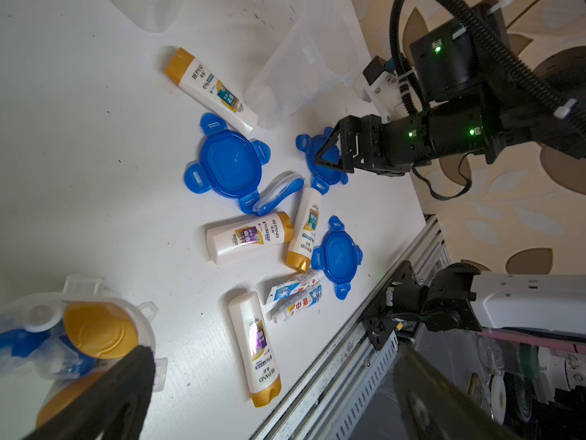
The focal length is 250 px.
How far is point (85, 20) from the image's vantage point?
0.233 meters

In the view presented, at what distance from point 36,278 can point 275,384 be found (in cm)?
25.9

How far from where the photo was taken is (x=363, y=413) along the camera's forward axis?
1.336 ft

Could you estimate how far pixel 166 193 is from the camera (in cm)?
26.2

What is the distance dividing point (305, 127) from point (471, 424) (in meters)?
0.406

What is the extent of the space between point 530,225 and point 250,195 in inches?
24.92

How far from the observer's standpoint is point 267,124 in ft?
1.156

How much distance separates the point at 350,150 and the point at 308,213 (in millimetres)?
102

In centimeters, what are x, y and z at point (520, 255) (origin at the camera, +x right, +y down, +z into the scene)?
(52.6, 7.6, 61.6)

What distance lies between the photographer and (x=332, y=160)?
1.318ft

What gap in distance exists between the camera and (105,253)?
0.719ft

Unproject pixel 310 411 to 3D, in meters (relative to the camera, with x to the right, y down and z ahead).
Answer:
(0.023, 0.252, 0.348)

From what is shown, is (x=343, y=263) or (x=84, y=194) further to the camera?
(x=343, y=263)

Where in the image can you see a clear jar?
(38, 342)

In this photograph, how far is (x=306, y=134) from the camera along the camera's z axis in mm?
415

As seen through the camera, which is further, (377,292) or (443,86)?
(377,292)

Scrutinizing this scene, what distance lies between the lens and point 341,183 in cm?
45.7

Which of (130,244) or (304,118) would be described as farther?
(304,118)
